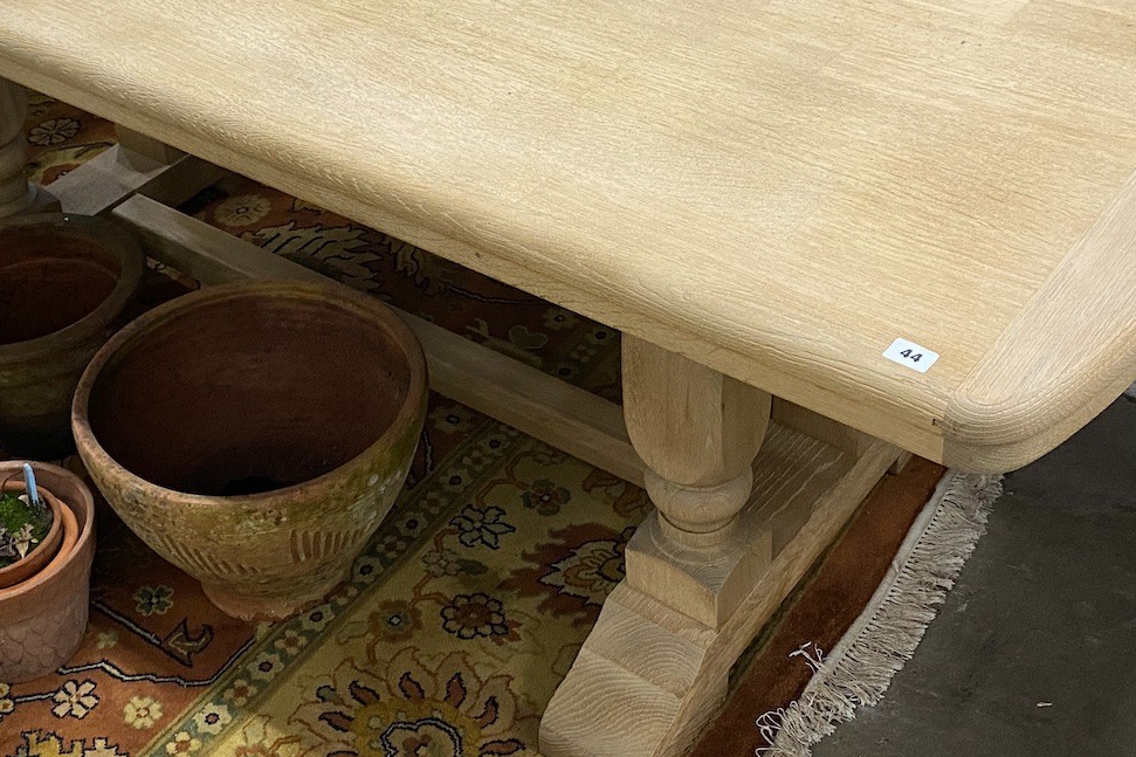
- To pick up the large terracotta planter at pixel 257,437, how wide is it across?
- 0.43 meters.
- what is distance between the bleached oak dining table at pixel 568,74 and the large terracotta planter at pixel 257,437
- 0.92 meters.
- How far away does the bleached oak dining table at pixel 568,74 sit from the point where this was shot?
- 2.11 meters.
